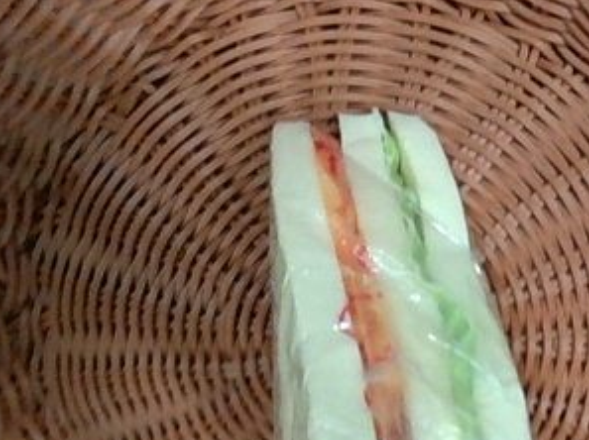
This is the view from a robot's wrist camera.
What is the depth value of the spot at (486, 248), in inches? 9 inches
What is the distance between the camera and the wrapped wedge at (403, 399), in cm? 15 centimetres
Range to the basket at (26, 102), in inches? 10 inches
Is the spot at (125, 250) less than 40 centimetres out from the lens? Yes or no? yes
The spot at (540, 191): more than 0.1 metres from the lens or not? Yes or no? yes
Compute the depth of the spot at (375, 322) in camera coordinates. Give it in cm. 16 centimetres
